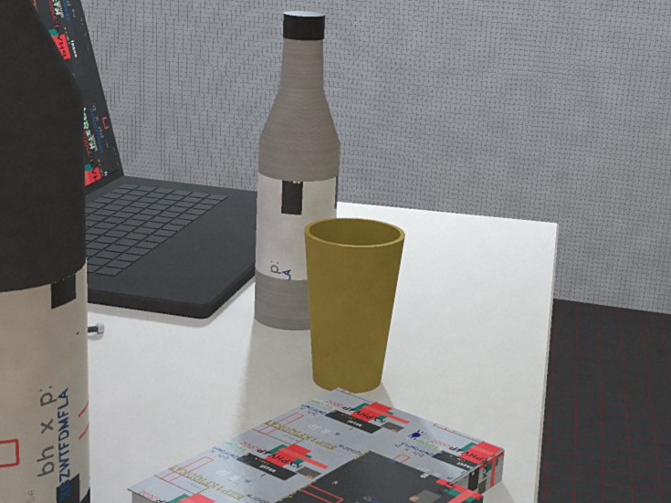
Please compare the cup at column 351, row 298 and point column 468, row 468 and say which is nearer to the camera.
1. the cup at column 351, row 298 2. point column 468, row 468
2
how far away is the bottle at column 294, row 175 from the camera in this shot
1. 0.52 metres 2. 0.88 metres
2
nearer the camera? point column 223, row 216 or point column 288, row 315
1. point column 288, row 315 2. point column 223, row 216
1
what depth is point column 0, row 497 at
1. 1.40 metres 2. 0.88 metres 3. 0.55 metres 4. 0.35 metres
3
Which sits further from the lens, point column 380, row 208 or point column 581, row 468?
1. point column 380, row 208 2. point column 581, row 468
2
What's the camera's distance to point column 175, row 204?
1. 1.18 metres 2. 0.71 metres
1
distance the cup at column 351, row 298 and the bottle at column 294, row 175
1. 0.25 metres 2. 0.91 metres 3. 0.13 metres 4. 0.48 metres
3
